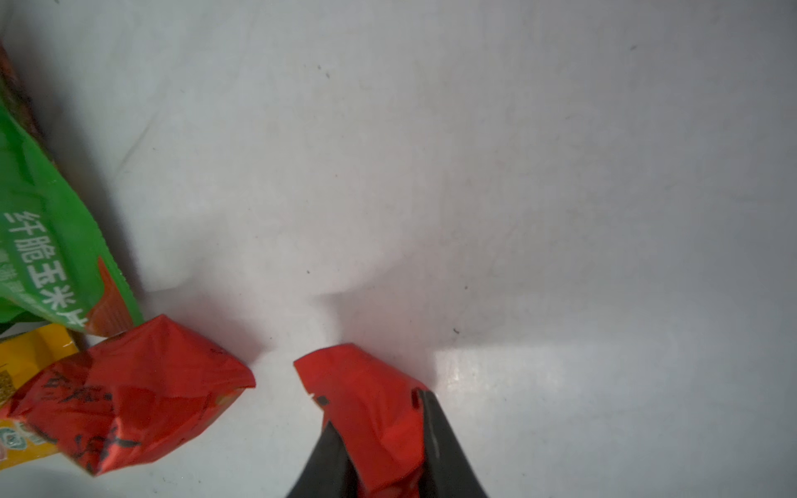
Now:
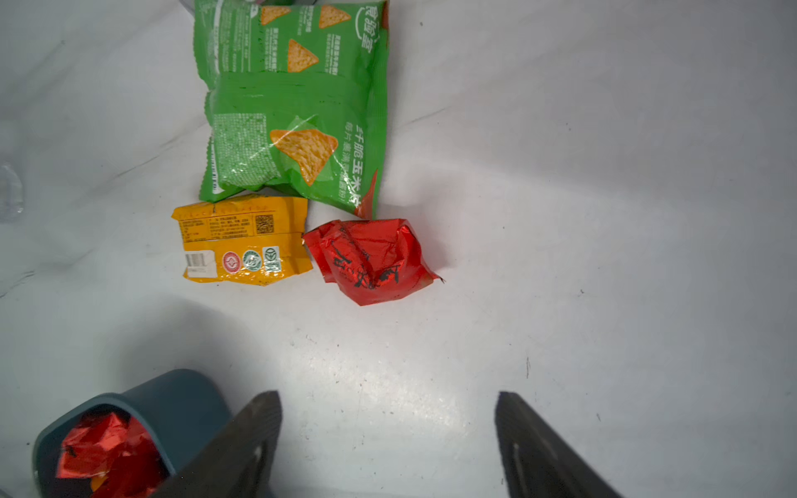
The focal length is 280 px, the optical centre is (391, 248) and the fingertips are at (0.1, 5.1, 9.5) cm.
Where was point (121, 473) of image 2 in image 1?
out of view
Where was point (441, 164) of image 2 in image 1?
[185, 207]
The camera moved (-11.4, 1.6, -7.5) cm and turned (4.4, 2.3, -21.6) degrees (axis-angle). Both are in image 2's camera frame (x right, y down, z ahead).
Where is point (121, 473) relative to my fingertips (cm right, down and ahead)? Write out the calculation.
Same point in image 1: out of view, so can't triangulate
Depth by eye ~ 20.8 cm
Right of the camera ~ -20.1 cm
Down from the camera ~ 15.7 cm
Offset = (right, down, depth) - fingertips = (-20.1, 15.7, 20.8) - (0.1, 5.1, 9.5) = (-20.2, 10.6, 11.3) cm
Between the fingers? no
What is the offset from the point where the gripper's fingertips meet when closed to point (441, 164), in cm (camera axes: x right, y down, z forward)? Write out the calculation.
Same point in image 1: (185, 207)
Lens distortion: small
Corrected for the turn = (185, 207) rotated by (-4.4, -2.3, 21.6) degrees = (198, 152)
Disparity in x = 198 - 441 = -243 px
Pixels from centre = 198 - 391 = -193 px
Depth = (focal length * move right - pixels from centre * move ahead) / disparity = (280 * (-11.4) - (-193) * (-7.5)) / (-243) = (-3192 - 1447.5) / (-243) = -4639.5 / (-243) = 19.1 cm
Right of the camera ~ 3.4 cm
Down from the camera ~ -5.4 cm
Offset = (right, down, depth) - fingertips = (3.4, -5.4, 19.1) - (0.1, 5.1, 9.5) = (3.3, -10.5, 9.6) cm
Between the fingers? no
